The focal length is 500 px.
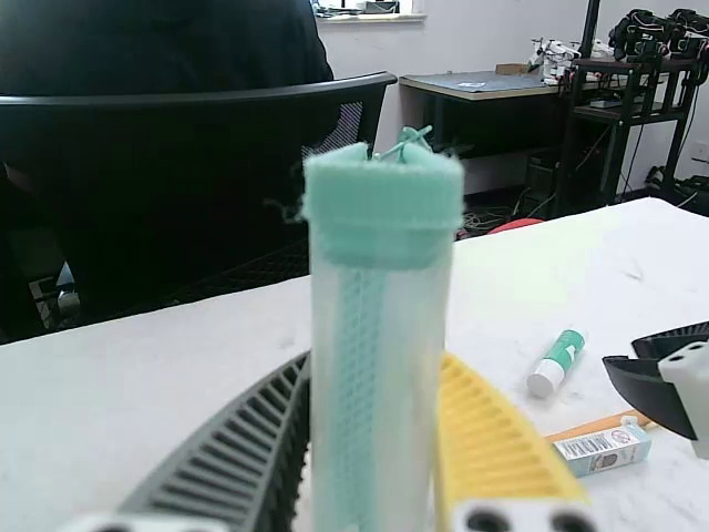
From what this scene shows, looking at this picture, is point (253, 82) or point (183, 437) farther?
point (253, 82)

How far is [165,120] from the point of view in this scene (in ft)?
1.82

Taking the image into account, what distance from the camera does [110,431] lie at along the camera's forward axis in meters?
0.36

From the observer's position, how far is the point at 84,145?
1.825ft

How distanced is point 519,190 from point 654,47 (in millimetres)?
1055

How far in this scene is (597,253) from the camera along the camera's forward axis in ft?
1.94

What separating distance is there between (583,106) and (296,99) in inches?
74.77

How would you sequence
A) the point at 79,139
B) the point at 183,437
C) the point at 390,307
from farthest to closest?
1. the point at 79,139
2. the point at 183,437
3. the point at 390,307

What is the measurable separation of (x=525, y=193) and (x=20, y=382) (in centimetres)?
250.7

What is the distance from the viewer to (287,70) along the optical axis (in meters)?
0.75

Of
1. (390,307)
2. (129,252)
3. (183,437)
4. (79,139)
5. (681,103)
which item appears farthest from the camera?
(681,103)

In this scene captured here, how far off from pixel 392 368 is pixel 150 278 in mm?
675

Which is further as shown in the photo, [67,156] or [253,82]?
[253,82]

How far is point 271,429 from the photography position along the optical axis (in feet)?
0.34

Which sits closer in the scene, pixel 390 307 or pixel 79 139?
pixel 390 307

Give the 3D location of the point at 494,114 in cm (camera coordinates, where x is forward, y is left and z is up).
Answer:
(262.6, -73.6, 79.3)

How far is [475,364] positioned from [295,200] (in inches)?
16.20

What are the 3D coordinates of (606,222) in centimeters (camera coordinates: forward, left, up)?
(67.0, -33.7, 5.9)

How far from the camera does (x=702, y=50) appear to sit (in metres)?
1.91

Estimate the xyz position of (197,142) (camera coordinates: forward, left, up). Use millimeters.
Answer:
(590, 184, 146)

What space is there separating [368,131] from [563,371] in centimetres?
48.5

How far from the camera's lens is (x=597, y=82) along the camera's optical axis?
2208 mm

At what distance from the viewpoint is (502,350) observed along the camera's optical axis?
429 millimetres
